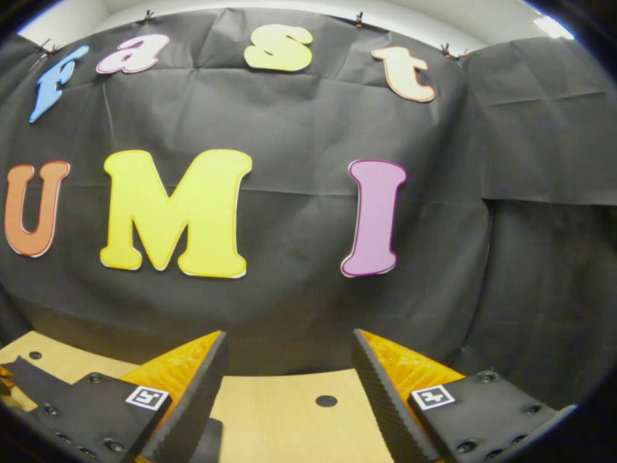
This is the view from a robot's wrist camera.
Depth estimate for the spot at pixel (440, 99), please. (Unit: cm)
68.1 centimetres.

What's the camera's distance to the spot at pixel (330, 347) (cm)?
66.2 centimetres.

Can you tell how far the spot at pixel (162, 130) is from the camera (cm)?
50.1 centimetres.

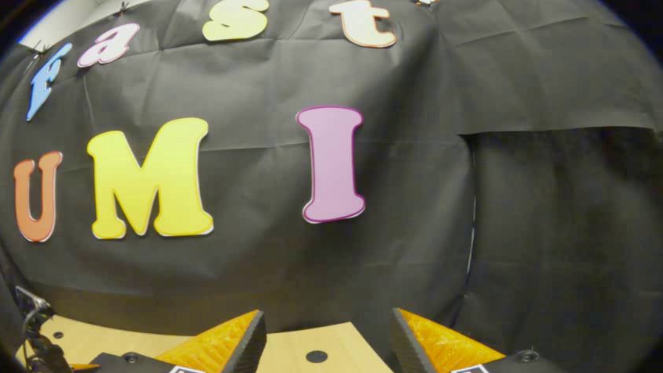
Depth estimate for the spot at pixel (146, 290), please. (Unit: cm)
50.4 centimetres.

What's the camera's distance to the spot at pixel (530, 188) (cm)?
60.3 centimetres.

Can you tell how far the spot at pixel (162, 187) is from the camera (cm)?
53.5 centimetres.

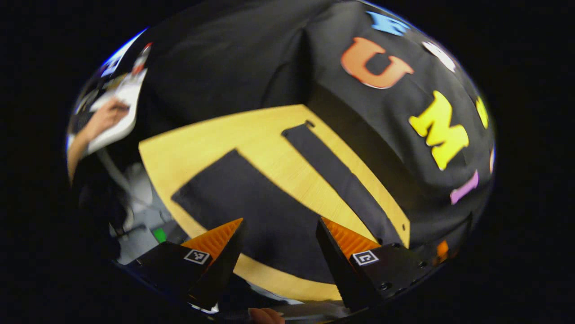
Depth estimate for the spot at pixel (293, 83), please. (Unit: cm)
70.5 centimetres.

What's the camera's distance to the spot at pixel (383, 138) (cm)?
60.6 centimetres.

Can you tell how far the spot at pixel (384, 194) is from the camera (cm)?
67.1 centimetres.

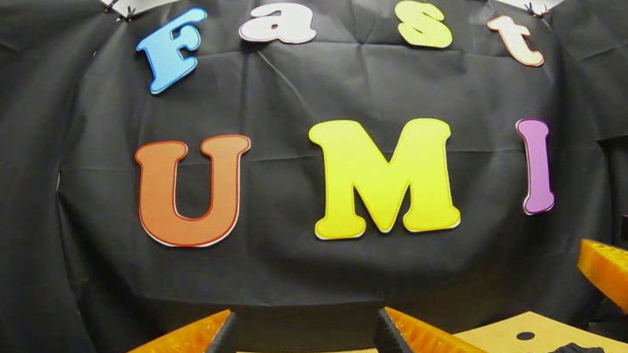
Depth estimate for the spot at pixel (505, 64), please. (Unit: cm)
70.0 centimetres.

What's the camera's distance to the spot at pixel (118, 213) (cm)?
62.1 centimetres.

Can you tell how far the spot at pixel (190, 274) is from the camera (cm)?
59.8 centimetres.

